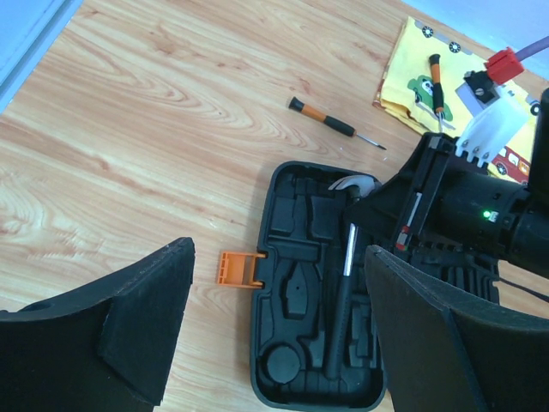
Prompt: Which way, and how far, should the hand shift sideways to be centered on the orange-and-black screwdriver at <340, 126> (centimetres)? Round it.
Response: The lateral shift required before the jaws line up with the orange-and-black screwdriver at <340, 126> is 7 centimetres to the right.

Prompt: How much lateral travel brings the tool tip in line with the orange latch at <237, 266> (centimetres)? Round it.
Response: Centering the tool tip on the orange latch at <237, 266> calls for a sideways translation of 5 centimetres to the left.

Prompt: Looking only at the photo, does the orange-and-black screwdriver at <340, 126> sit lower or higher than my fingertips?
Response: In the photo, the orange-and-black screwdriver at <340, 126> appears higher than the fingertips.

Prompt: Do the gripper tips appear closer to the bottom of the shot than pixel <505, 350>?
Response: No.

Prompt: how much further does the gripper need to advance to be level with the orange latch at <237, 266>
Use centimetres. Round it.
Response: The forward offset of the orange latch at <237, 266> from the gripper's fingertips along the approach axis is 10 centimetres.

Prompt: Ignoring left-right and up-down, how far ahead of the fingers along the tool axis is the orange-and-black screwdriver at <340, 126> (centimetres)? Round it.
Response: The forward distance from the fingertips along the approach axis to the orange-and-black screwdriver at <340, 126> is 28 centimetres.

